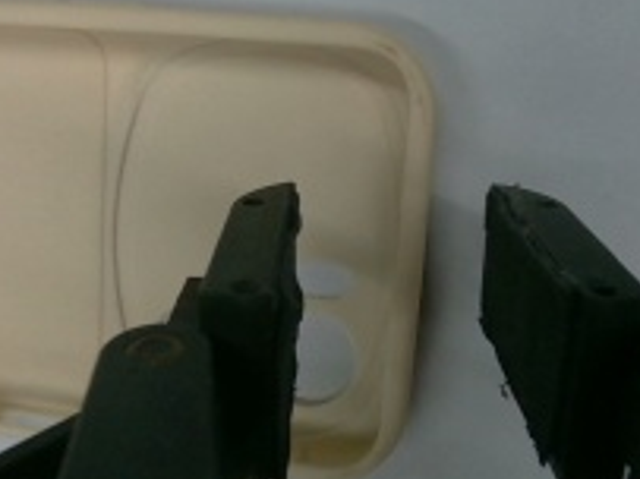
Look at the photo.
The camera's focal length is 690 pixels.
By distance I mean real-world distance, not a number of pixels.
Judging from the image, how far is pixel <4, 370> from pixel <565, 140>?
roughly 10.8 cm
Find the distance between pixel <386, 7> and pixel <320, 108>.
roughly 2.1 cm
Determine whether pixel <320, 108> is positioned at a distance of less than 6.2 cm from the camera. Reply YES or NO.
NO
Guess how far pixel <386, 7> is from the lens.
roughly 11.5 cm
